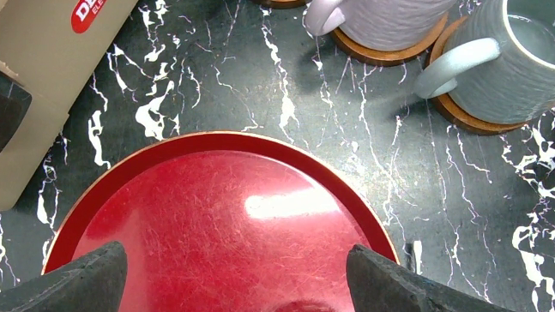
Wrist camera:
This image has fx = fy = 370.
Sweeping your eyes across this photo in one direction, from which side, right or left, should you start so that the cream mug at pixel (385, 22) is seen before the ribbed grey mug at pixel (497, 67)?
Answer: Left
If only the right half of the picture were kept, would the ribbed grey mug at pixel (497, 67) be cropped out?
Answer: No
